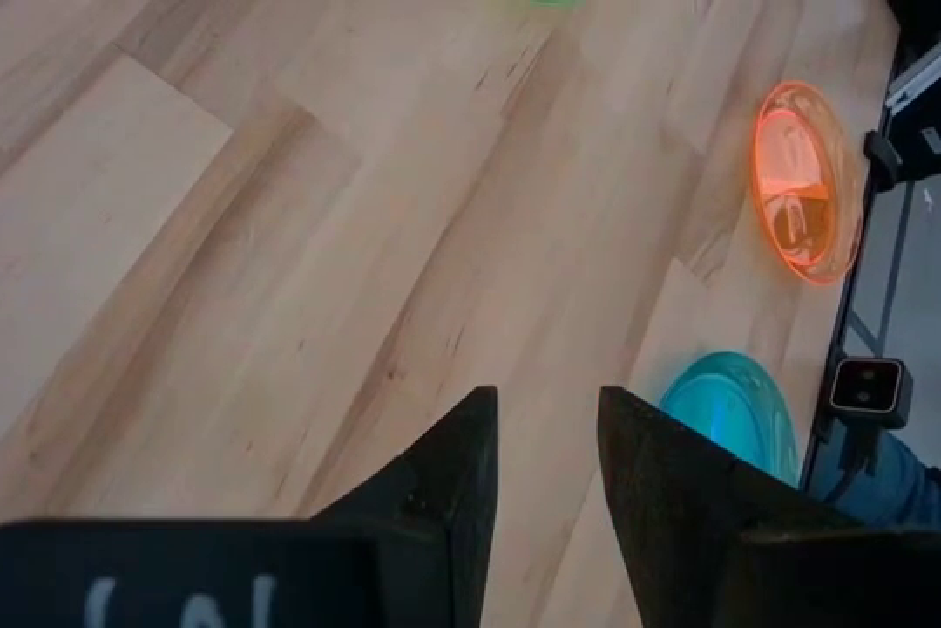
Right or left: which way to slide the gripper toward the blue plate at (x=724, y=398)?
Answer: right
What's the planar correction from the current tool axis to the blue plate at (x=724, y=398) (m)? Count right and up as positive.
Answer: 0.130, -0.117
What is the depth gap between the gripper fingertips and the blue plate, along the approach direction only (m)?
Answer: 0.229
